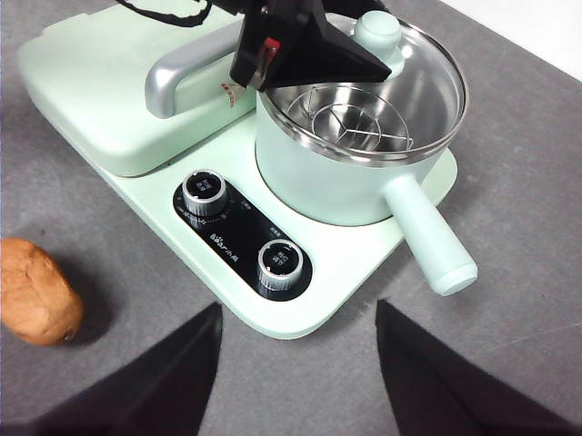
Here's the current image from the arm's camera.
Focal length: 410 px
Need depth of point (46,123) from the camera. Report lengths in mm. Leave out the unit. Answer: 433
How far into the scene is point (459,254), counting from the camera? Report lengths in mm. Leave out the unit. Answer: 262
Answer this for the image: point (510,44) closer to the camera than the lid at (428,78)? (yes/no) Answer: no
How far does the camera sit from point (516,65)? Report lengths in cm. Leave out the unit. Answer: 59.7
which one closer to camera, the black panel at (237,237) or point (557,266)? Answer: black panel at (237,237)
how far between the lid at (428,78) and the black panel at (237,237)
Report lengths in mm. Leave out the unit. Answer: 194
